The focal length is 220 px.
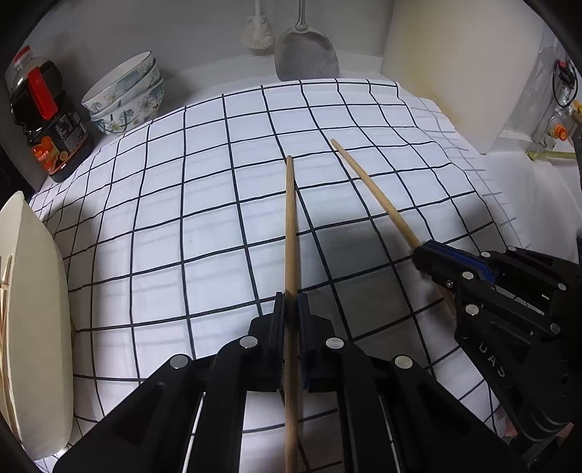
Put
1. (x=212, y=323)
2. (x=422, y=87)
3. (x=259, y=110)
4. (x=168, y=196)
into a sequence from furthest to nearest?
(x=422, y=87)
(x=259, y=110)
(x=168, y=196)
(x=212, y=323)

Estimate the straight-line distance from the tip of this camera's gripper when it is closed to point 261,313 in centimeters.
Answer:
1.9

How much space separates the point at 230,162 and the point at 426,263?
17.7cm

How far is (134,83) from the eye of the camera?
0.16m

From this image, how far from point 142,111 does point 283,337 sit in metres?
0.30

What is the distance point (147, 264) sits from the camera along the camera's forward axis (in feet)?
0.46

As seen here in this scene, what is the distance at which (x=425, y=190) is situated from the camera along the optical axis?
0.566 feet

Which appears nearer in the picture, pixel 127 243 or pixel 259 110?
pixel 127 243

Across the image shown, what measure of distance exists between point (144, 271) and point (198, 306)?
2.12 inches

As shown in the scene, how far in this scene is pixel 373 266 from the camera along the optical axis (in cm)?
14.2

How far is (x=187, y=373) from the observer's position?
0.06m

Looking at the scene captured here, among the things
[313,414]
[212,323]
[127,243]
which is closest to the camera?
[313,414]

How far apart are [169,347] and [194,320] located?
2.6cm

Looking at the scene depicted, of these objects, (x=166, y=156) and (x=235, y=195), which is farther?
(x=166, y=156)

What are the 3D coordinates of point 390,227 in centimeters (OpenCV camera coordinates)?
(7.5, -1.2, 15.7)

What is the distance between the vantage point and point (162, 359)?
0.11 m

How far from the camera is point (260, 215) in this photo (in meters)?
0.16

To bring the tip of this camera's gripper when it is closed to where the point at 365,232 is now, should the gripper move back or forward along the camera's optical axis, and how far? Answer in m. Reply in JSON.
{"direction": "forward", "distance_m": 0.024}

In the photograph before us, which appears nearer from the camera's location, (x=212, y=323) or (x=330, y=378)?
(x=330, y=378)

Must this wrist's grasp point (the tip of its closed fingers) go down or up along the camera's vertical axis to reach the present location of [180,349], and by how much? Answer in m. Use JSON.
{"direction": "down", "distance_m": 0.031}

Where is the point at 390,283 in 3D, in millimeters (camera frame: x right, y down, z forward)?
(66, 26, 137)

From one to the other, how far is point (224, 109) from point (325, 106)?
0.378 ft

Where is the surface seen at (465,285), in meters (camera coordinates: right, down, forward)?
(0.087, 0.021, 0.085)

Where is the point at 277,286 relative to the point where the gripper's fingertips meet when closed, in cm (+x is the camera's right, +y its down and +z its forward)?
(-0.8, -0.8, 0.4)

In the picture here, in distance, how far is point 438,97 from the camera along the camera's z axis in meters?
0.24

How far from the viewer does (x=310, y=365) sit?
2.78 inches

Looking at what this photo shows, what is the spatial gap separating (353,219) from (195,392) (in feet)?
0.47
